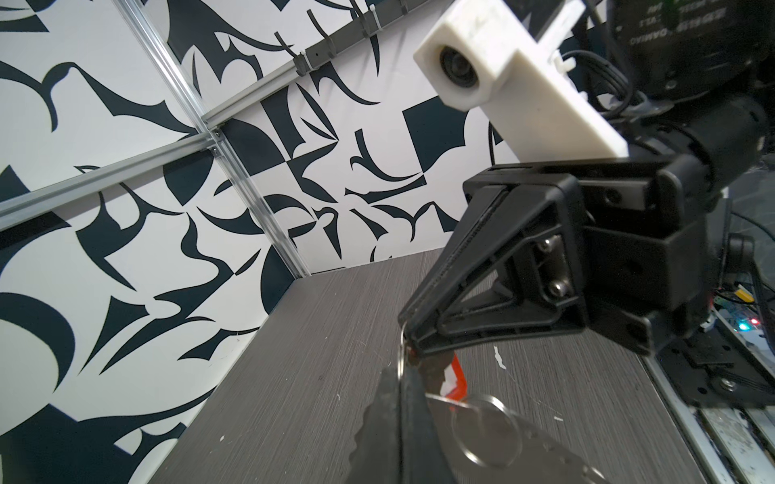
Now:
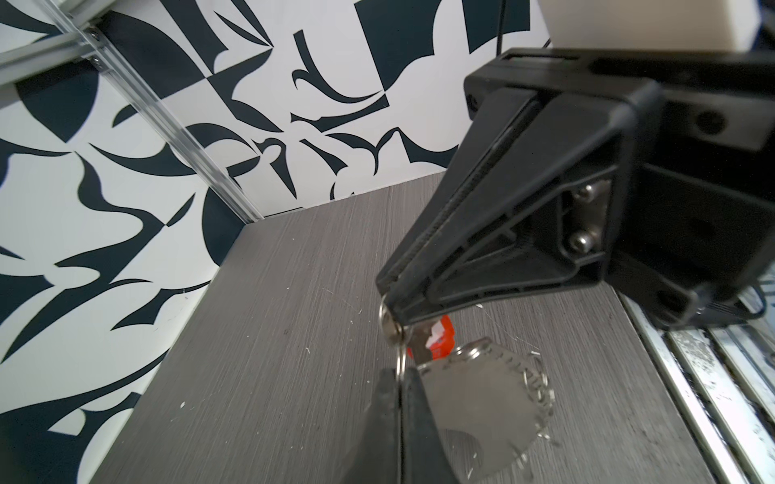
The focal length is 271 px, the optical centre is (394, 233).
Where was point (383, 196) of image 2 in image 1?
[417, 260]
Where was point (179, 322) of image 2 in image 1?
[229, 362]
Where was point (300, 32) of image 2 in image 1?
[360, 130]
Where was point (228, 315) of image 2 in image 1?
[271, 358]
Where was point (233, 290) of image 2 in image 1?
[278, 336]
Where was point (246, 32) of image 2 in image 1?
[320, 131]
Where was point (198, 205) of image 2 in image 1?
[261, 259]
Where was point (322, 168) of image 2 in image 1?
[366, 234]
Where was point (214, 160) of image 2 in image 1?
[280, 223]
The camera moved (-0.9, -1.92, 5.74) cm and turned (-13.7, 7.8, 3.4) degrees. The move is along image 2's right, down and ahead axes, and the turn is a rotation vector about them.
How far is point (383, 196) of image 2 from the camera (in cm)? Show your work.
In image 1: (417, 260)
Lens distortion: small
Without the rotation = (417, 260) rotated by (13.7, -7.8, -3.4) degrees = (380, 194)
Disparity in x = 380 - 383 = -3 px, too small to triangulate
Estimated depth: about 57.6 cm
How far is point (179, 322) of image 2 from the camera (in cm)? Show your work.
In image 1: (229, 362)
Lens distortion: small, but non-square pixels can throw off triangulation
Estimated depth: about 54.1 cm
